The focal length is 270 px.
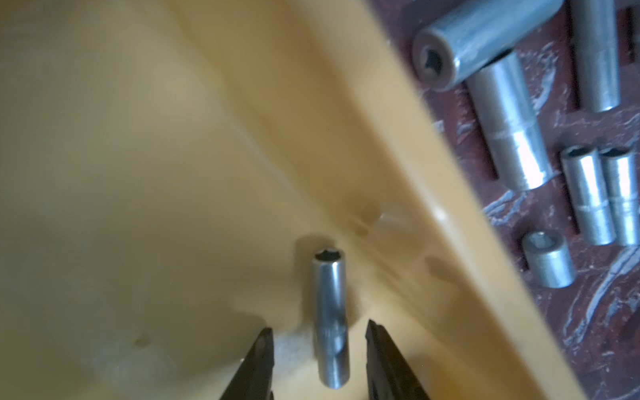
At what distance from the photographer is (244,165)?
0.084 m

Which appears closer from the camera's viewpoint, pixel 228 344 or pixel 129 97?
pixel 129 97

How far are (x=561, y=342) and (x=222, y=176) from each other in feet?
0.638

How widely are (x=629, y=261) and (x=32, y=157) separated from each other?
0.267m

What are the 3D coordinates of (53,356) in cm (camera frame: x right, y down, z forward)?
(-7.9, 4.3, 8.2)

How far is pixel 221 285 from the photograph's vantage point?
9.1cm

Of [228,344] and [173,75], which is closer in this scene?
[173,75]

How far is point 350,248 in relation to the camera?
3.78 inches

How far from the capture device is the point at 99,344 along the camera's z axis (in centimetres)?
8.5

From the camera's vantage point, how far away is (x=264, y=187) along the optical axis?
87mm

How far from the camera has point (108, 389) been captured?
0.089 metres

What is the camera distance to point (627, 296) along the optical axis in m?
0.158

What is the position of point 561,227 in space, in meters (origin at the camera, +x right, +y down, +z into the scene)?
(0.120, 0.013, 0.133)

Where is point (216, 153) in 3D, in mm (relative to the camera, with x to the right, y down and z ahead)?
(-31, -13, 81)

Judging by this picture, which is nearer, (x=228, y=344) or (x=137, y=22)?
(x=137, y=22)

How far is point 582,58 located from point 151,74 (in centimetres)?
16.1

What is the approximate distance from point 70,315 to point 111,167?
0.142ft

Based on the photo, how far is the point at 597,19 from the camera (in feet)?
0.328

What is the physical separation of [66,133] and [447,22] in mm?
111

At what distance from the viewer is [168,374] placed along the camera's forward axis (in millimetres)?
93
